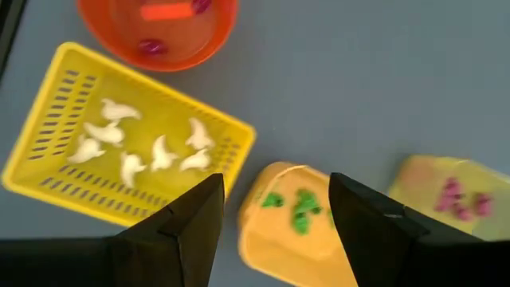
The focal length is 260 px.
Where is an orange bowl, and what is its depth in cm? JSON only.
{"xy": [194, 36], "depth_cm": 24.3}
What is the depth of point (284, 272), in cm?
24.7
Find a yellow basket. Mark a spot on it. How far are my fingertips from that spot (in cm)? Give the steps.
Where the fingertips would meet: at (279, 187), depth ≈ 10.9 cm
Yellow basket: at (82, 186), depth ≈ 21.4 cm
Forward = object depth − fingertip depth = 21.4 − 10.9 = 10.5 cm
Right of the fingertips ≈ -15.4 cm
Down from the fingertips ≈ 1.8 cm
Total distance = √(forward² + right² + down²) = √(10.5² + (-15.4)² + 1.8²) = 18.7 cm
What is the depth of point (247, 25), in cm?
25.4
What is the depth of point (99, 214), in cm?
19.6
